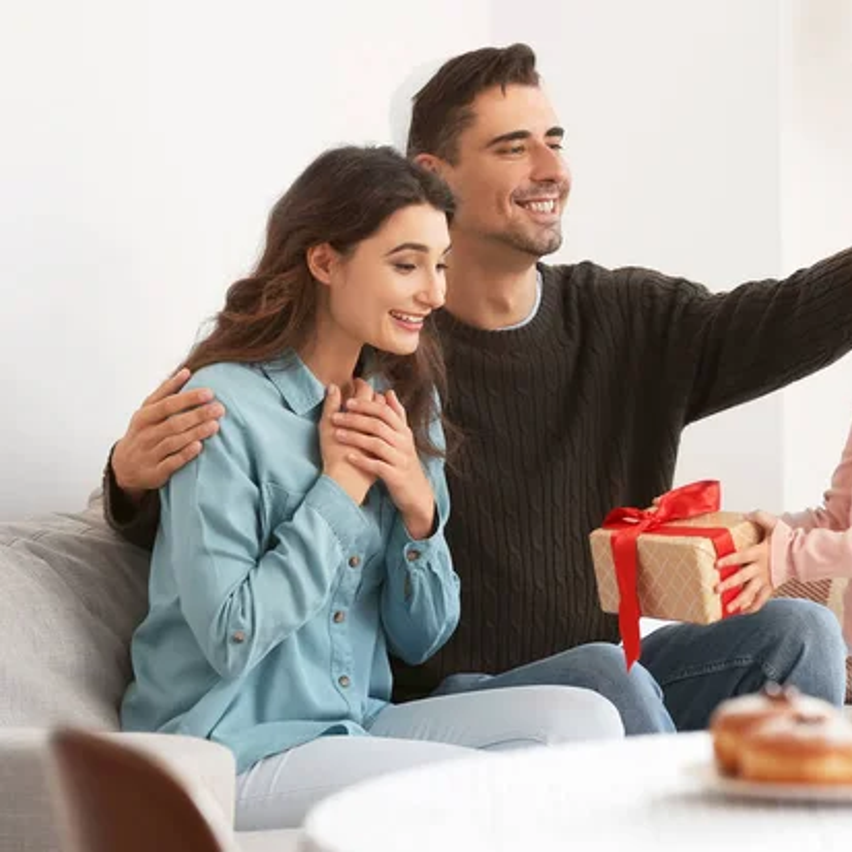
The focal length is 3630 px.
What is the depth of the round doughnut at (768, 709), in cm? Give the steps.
Edge pixels: (718, 770), (824, 701)
Real size: about 9.4 cm
Size in pixels = sqrt((824 - 718)^2 + (770 - 701)^2) = 126 px
Depth = focal length * real size / size in pixels = 3630 * 9.4 / 126 = 270.8 cm
